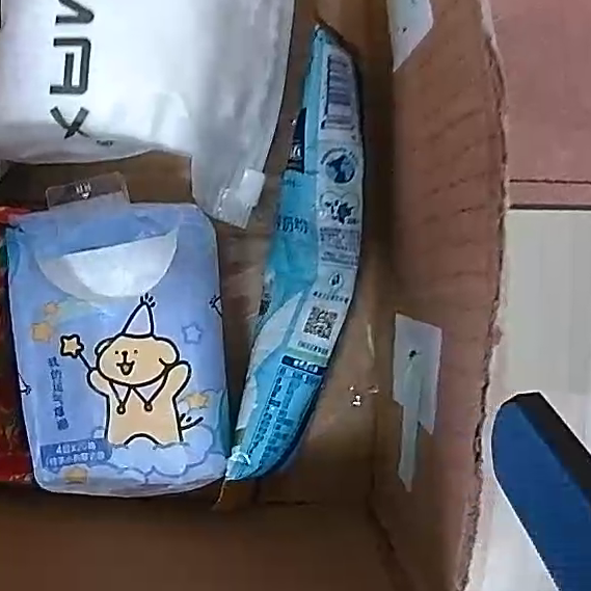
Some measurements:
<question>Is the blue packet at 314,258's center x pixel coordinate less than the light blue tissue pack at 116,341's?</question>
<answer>no</answer>
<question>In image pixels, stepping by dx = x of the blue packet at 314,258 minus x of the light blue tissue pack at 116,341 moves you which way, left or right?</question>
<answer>right</answer>
